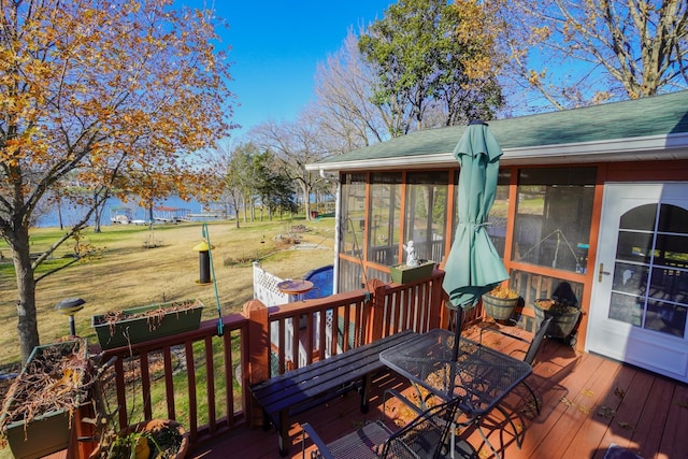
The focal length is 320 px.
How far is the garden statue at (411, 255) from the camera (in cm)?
402.3
